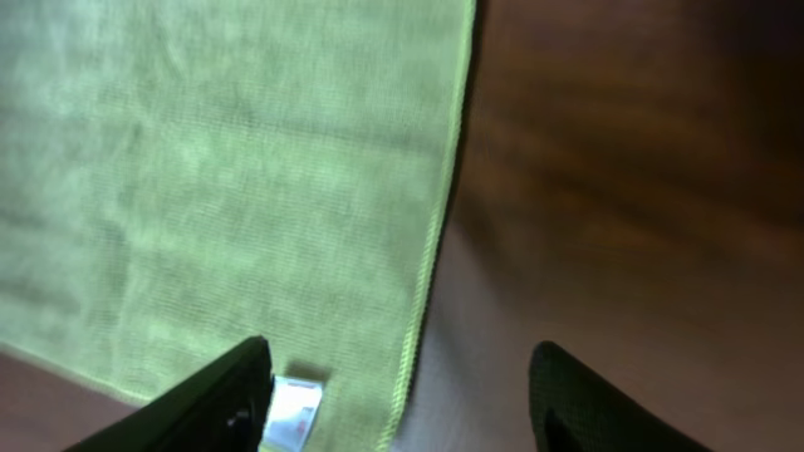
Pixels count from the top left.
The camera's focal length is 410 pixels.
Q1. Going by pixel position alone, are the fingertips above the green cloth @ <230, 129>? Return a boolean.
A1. false

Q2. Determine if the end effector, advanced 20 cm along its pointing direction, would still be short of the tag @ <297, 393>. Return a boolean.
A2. false

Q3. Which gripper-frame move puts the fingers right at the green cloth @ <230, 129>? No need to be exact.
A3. left: 8 cm; up: 3 cm; forward: 12 cm

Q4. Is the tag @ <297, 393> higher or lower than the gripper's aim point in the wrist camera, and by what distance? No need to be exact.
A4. down: 7 cm

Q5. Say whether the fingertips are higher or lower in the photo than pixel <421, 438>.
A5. higher

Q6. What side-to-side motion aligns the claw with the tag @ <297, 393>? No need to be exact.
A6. left: 5 cm

